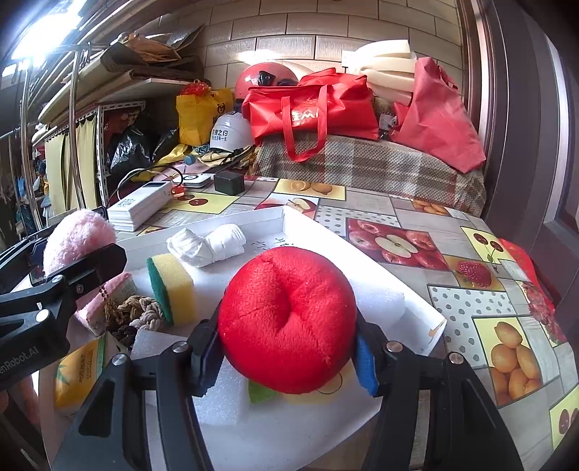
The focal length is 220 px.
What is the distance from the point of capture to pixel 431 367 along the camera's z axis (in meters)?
0.064

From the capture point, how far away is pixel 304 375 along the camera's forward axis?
2.87 inches

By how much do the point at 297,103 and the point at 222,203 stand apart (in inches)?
15.28

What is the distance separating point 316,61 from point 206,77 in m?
0.544

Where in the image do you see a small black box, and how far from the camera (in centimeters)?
(229, 183), 44.7 centimeters

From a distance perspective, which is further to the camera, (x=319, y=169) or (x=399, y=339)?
(x=319, y=169)

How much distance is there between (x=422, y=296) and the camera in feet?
0.720

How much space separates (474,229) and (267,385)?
521 millimetres

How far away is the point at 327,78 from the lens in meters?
0.525

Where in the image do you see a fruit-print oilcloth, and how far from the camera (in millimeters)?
[416, 217], 397 millimeters

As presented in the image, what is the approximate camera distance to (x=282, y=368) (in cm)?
7.4

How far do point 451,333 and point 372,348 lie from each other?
17.6 centimetres

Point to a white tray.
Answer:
(290, 221)

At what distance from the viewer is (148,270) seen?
6.68 inches

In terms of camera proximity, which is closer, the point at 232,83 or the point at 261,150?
the point at 261,150

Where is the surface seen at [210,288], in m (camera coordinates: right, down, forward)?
(-0.077, 0.043, 0.214)

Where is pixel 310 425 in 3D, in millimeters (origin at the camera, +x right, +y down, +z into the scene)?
(16, 117, 111)

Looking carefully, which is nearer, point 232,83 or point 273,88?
point 273,88

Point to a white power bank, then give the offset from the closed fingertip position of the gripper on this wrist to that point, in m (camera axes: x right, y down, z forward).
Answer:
(141, 205), offset (-0.251, -0.107, 0.194)

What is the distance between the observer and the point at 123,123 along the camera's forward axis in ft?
2.447

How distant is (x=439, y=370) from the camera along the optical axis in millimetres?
61
